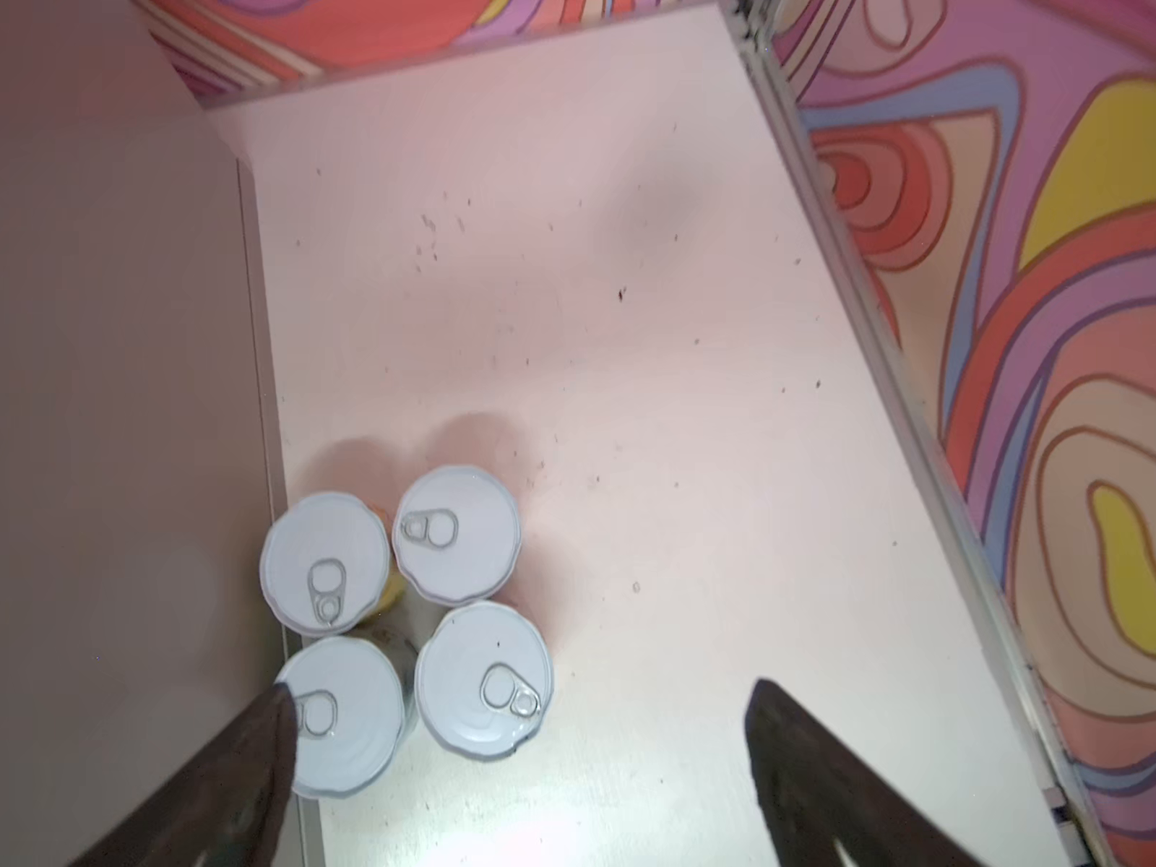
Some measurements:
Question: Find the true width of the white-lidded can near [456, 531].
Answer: 0.074 metres

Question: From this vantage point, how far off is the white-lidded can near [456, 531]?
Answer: 0.282 metres

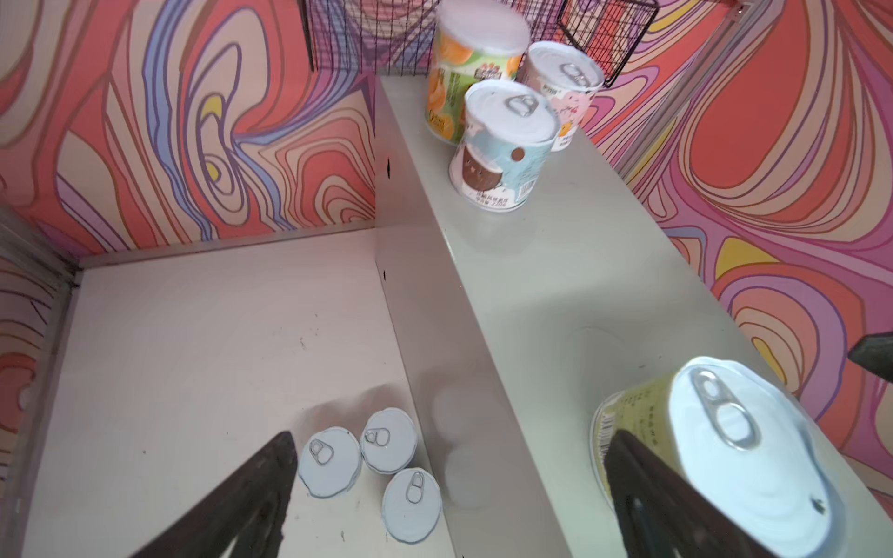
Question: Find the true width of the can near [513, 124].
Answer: 0.064 metres

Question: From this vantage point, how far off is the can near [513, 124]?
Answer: 0.224 metres

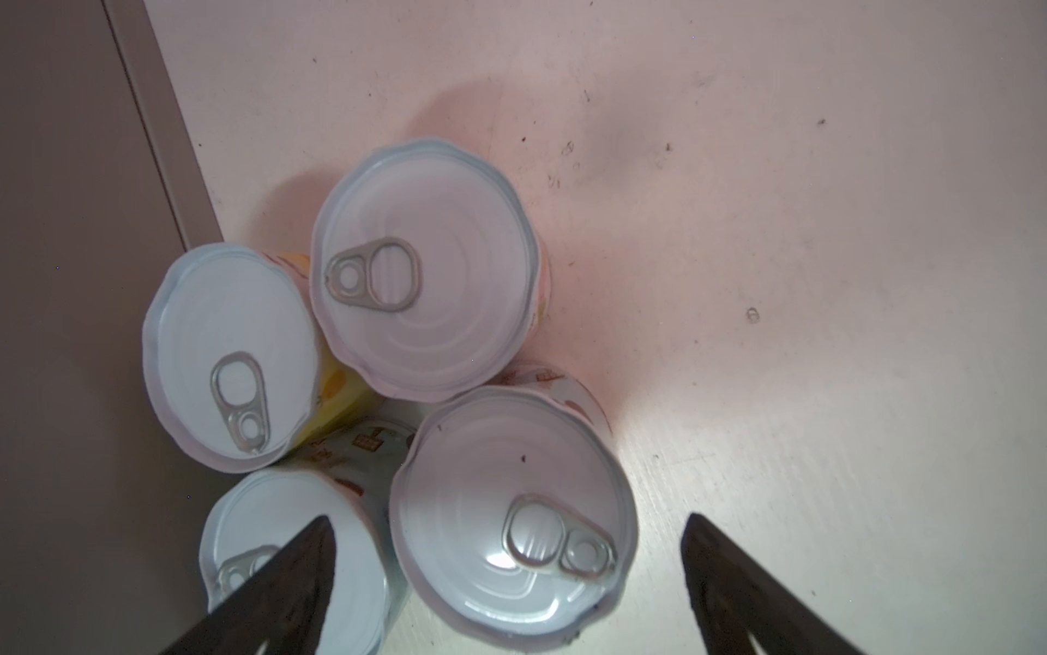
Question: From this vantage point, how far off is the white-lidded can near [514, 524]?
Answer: 0.110 metres

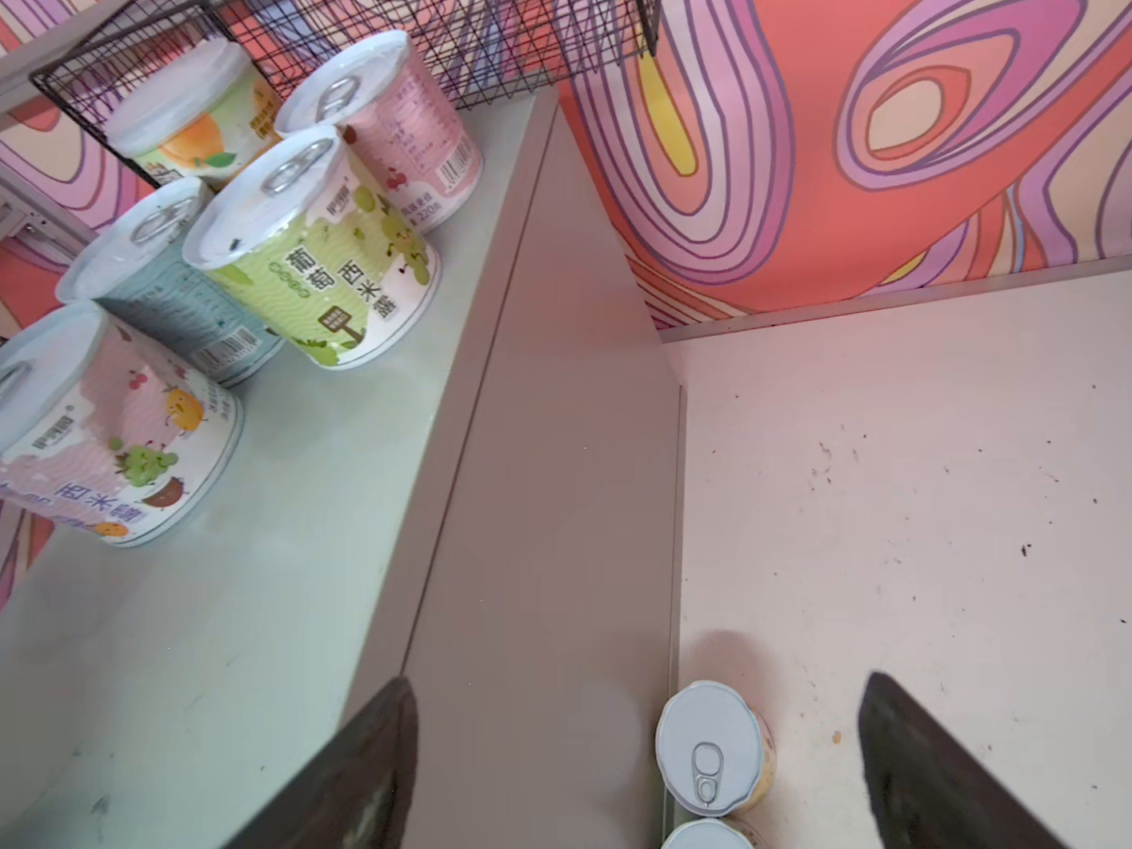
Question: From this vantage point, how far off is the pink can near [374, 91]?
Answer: 0.237 metres

